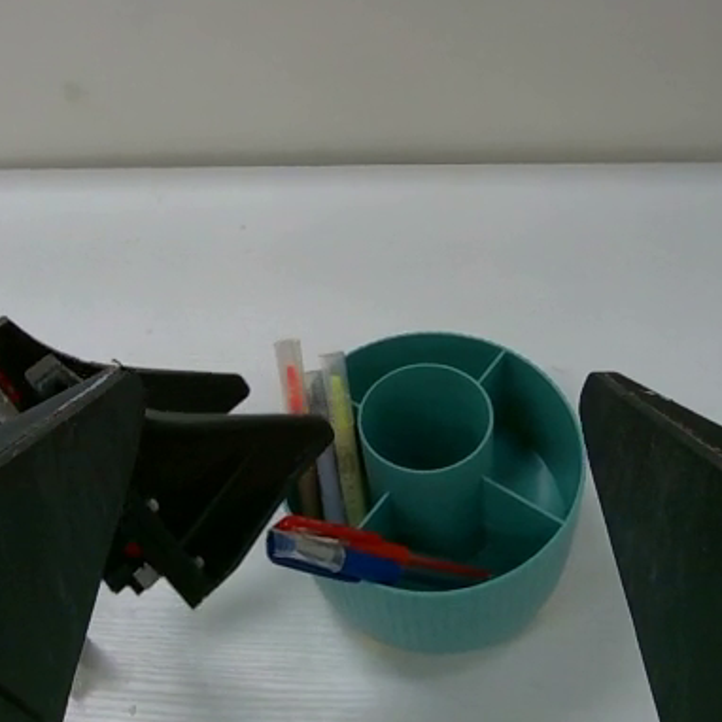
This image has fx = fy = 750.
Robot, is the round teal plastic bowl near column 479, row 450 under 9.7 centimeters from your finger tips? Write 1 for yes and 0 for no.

0

